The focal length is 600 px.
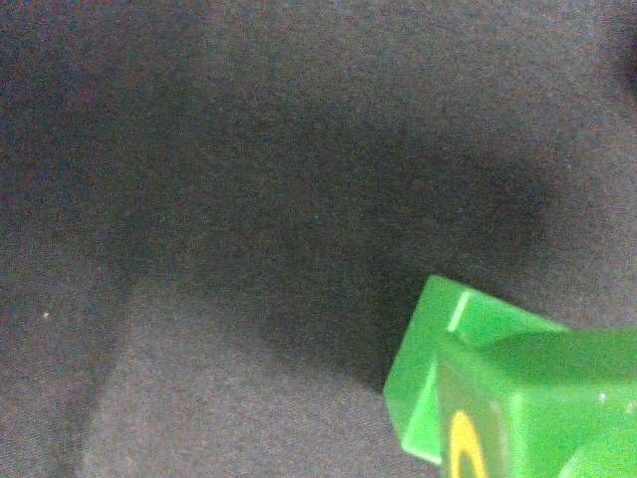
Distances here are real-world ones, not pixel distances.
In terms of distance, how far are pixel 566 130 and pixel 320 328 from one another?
75 mm

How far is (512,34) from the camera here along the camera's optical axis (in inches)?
5.68

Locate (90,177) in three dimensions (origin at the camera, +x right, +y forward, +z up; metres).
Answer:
(-0.055, 0.146, 0.015)

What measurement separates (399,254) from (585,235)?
0.044m

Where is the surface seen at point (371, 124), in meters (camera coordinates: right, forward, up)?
(0.012, 0.145, 0.028)

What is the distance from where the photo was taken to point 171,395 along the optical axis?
5.76 inches

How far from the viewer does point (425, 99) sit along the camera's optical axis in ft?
0.475

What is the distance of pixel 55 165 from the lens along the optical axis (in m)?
0.146

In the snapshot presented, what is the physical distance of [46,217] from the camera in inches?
5.77

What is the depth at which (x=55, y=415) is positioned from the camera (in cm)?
14.7

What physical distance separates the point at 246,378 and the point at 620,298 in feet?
0.298

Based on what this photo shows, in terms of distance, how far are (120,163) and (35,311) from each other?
0.134ft

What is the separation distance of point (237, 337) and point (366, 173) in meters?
0.050

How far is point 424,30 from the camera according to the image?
0.474 feet

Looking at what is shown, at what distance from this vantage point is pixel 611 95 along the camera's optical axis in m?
0.144

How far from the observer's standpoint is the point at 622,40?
144 mm

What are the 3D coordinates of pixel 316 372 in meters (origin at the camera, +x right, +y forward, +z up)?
(-0.001, 0.145, -0.032)

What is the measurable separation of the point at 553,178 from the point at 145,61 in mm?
101
